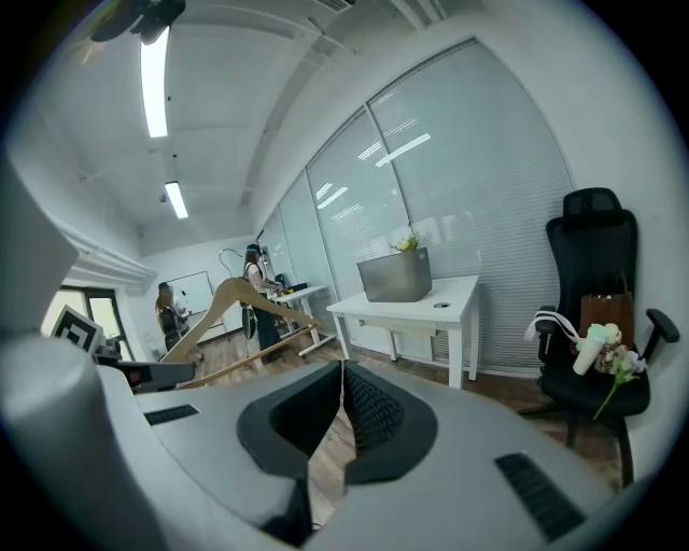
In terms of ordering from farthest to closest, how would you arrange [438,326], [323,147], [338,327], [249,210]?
[249,210]
[323,147]
[338,327]
[438,326]

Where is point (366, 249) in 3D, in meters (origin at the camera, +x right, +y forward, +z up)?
(0.205, 1.505, 0.264)

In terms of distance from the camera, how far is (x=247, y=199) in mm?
3871

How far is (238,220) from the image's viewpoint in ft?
12.859

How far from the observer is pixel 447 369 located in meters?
1.080

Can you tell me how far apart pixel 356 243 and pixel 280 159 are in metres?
2.149

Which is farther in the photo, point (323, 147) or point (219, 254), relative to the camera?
point (219, 254)

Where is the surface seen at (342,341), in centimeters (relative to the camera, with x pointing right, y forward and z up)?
(-1.3, 107.5, -44.6)

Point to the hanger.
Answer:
(221, 308)

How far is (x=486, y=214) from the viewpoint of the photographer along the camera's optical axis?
752 mm

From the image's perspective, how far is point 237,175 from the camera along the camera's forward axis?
278.3 centimetres

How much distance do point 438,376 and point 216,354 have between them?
11.581 feet

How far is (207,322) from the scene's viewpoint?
0.209 meters

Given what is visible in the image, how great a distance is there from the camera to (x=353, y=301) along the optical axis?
106.2 cm

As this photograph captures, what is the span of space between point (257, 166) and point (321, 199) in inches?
91.35

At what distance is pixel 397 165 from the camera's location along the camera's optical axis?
106.8 centimetres

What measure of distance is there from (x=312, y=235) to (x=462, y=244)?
1.730 meters
